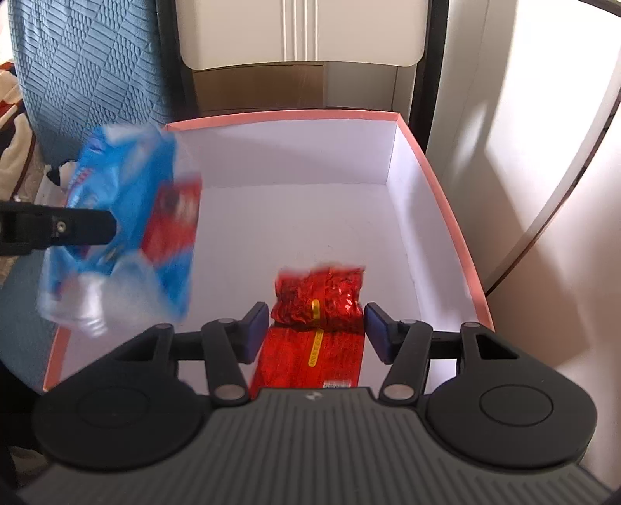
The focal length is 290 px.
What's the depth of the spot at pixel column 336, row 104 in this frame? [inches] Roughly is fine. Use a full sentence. Along the camera's viewing axis, the spot at pixel column 336, row 104 is 45 inches out.
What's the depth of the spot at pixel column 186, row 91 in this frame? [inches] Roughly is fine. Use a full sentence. Along the camera's viewing axis, the spot at pixel column 186, row 91 is 12 inches out.
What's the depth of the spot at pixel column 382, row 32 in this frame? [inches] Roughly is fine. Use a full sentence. Along the camera's viewing axis, the spot at pixel column 382, row 32 is 10 inches out.
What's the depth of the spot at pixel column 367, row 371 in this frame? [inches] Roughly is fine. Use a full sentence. Along the camera's viewing axis, the spot at pixel column 367, row 371 is 9 inches out.
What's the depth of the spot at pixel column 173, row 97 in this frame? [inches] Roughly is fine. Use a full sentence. Along the camera's viewing axis, the spot at pixel column 173, row 97 is 12 inches out.
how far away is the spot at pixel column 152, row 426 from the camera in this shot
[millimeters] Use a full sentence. In this image, the depth of the spot at pixel column 152, row 426 is roughly 41 millimeters.
